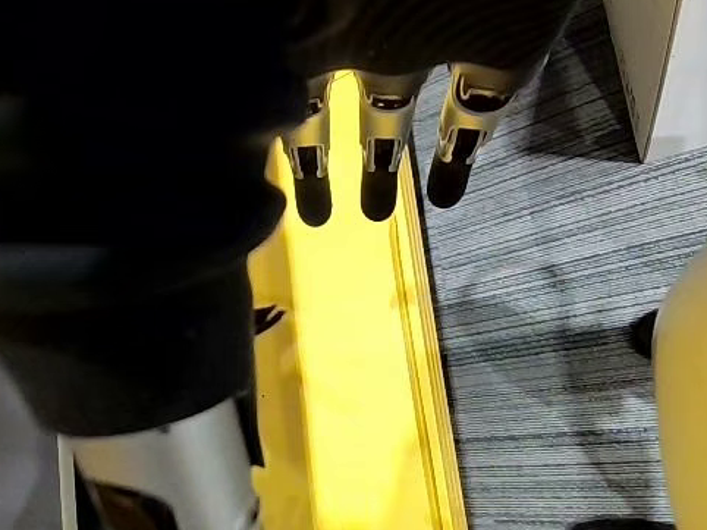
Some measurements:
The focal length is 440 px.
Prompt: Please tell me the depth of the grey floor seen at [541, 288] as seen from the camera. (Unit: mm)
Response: It's roughly 550 millimeters from the lens.

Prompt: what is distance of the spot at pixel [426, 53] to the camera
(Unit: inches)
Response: It's 2.7 inches away.

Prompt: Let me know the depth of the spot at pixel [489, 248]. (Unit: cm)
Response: Depth: 58.6 centimeters.

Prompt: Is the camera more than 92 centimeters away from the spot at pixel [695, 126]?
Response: No

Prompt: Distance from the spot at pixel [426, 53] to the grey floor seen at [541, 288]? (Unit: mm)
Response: Around 534 millimeters.

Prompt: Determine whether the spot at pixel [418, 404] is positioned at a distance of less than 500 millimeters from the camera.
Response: Yes

